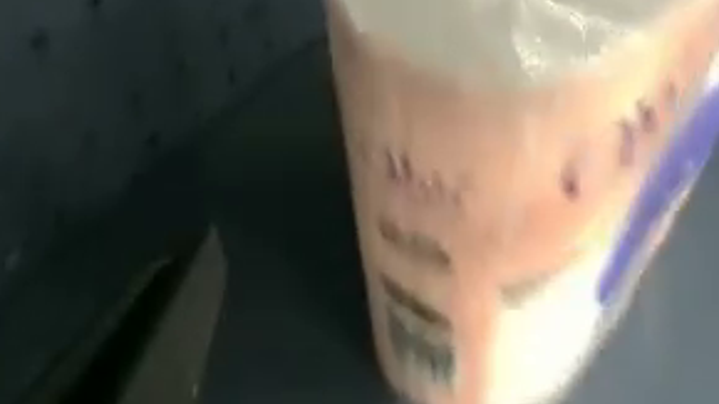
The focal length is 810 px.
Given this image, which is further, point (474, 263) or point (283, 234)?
point (283, 234)

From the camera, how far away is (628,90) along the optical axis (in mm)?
144

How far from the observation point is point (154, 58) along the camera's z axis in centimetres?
35.6

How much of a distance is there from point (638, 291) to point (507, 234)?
16.1cm

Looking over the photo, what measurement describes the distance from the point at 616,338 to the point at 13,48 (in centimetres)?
23.6

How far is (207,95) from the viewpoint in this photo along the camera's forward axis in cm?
38.9

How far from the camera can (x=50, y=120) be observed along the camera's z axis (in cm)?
32.8

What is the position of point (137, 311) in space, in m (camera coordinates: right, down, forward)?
(-0.028, 0.014, 0.109)

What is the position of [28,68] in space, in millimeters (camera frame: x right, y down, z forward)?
(-113, -45, 310)

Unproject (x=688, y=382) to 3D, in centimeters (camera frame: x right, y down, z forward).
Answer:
(12.2, 6.7, 28.2)

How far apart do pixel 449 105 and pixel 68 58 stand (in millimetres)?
221

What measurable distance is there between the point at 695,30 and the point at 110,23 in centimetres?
23.8

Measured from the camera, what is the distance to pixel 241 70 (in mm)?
400

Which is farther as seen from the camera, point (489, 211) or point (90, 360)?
point (489, 211)

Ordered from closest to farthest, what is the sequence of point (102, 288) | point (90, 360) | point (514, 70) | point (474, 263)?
1. point (90, 360)
2. point (514, 70)
3. point (474, 263)
4. point (102, 288)

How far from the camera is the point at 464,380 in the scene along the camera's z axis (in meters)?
0.250

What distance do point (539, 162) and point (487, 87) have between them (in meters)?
0.024

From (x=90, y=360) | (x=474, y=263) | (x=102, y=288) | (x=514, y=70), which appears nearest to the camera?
(x=90, y=360)

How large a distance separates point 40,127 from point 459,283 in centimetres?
19.7

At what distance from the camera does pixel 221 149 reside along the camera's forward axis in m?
0.388

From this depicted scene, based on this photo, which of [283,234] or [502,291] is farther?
[283,234]

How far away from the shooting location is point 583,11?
137mm

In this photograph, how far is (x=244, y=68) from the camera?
0.401 m
